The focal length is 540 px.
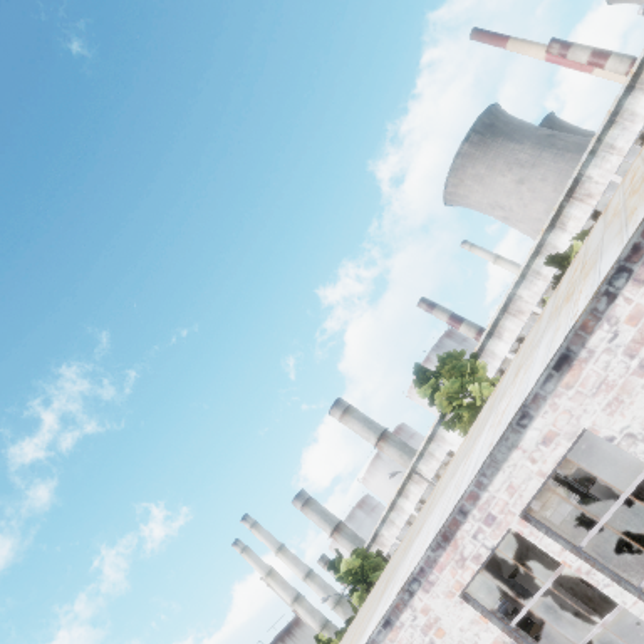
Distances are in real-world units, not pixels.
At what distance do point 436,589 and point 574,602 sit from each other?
3.86 meters

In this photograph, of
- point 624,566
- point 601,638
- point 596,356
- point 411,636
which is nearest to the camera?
point 596,356

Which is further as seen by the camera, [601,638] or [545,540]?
[601,638]

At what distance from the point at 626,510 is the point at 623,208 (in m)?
14.9

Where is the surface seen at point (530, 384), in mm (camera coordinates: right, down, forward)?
(2726, 831, 7631)

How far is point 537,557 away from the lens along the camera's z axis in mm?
11965

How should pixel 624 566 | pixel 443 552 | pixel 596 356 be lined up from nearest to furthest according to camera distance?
pixel 596 356, pixel 443 552, pixel 624 566

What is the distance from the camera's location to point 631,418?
7.08 meters

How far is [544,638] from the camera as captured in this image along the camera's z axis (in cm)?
2108

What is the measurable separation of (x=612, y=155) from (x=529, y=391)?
3423cm

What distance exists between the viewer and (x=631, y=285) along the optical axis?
6688 mm

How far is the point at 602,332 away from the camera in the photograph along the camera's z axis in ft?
22.9

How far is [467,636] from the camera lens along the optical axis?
9.21 m

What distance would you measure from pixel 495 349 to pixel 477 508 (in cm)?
3612

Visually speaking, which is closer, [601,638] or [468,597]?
[468,597]

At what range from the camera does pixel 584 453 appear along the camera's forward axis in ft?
54.5

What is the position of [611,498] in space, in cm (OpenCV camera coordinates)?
(1068, 664, 2198)

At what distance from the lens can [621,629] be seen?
11116 millimetres

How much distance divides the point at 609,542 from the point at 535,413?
13472 mm

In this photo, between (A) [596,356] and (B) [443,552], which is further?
(B) [443,552]

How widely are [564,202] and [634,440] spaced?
34440 millimetres

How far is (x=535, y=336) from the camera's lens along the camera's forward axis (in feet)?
36.3

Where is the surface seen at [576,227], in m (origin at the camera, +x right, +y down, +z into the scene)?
(16.51, -6.35, 38.04)
